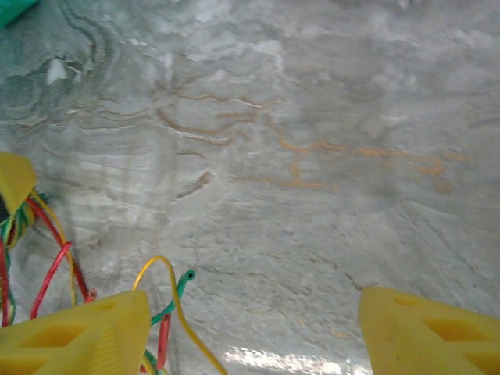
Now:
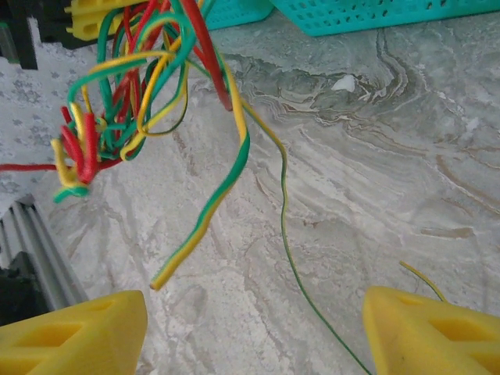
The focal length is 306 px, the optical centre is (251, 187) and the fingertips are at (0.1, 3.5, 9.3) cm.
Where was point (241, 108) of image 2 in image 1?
out of view
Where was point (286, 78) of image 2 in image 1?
[3, 93]
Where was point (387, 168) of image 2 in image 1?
[126, 147]
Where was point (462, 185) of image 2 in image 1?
[185, 130]
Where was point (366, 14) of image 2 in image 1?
out of view
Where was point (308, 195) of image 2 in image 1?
[80, 216]
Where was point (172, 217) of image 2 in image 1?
out of view
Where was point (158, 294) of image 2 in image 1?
out of view
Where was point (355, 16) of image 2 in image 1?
out of view
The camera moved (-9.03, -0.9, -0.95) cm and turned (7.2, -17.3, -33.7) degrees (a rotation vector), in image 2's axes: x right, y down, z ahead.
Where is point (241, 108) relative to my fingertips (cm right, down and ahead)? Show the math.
In image 1: out of view, so can't triangulate
Estimated depth ≈ 13.3 cm
Right of the camera = (x − centre x) × depth / focal length = (241 − 251) × 13.3 / 306 = -0.4 cm
Down from the camera = (y − centre y) × depth / focal length = (108 − 187) × 13.3 / 306 = -3.4 cm
From the fingertips = (right, down, depth) − fingertips = (-0.4, -3.4, 13.3) − (0.1, 3.5, 9.3) = (-0.5, -6.9, 4.0) cm
Between the fingers? no
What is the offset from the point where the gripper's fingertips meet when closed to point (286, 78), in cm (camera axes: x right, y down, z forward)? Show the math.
In image 1: (3, 93)
Lens distortion: small
Without the rotation = (3, 93) rotated by (-7.2, 17.3, 33.7) degrees = (195, 66)
Shift in x = 195 − 286 = -91 px
Pixels from centre = 195 − 251 = -56 px
Depth = (focal length × move right − pixels from centre × move ahead) / shift = (306 × (-9.03) − (-56) × (-0.95)) / (-91) = (-2763.18 − 53.2) / (-91) = -2816.38 / (-91) = 30.9 cm
Right of the camera = (x − centre x) × depth / focal length = (286 − 251) × 30.9 / 306 = 3.5 cm
Down from the camera = (y − centre y) × depth / focal length = (78 − 187) × 30.9 / 306 = -11.0 cm
From the fingertips = (right, down, depth) − fingertips = (3.5, -11.0, 30.9) − (0.1, 3.5, 9.3) = (3.4, -14.5, 21.6) cm
Between the fingers? no
